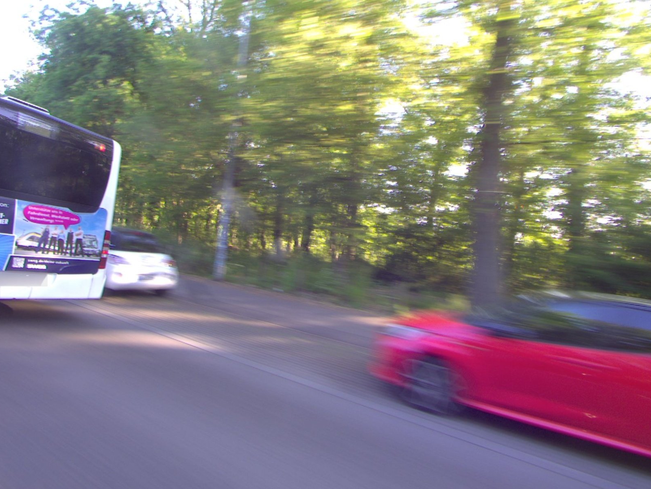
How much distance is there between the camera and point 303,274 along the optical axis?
38.3 ft

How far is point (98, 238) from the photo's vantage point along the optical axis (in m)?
5.60

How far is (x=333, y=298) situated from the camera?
10.9 metres

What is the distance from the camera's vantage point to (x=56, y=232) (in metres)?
5.11

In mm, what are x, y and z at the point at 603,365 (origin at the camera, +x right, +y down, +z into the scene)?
(2543, 1066, 3648)

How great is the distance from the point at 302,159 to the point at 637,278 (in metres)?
8.79

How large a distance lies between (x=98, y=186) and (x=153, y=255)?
3.57 metres

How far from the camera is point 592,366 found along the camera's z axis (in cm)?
366

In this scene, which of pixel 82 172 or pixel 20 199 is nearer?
pixel 20 199

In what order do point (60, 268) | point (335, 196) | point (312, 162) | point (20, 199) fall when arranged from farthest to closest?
point (335, 196)
point (312, 162)
point (60, 268)
point (20, 199)

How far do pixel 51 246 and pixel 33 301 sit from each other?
2.22 feet

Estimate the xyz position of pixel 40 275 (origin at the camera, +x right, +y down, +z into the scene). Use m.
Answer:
(-3.53, 0.37, 4.96)

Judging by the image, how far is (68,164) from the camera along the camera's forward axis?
511 cm

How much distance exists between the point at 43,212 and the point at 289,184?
6.90 metres

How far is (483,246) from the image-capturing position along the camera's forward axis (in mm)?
9002

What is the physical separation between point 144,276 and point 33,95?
13.9 ft

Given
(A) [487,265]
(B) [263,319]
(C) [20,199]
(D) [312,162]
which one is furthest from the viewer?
(D) [312,162]

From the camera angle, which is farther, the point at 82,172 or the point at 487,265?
the point at 487,265

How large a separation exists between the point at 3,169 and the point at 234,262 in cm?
1138

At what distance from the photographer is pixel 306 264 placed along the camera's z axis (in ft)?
40.2

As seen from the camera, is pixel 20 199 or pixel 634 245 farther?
pixel 634 245

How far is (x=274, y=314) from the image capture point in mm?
8784

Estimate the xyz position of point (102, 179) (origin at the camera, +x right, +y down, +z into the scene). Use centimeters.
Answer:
(-308, -87, 558)
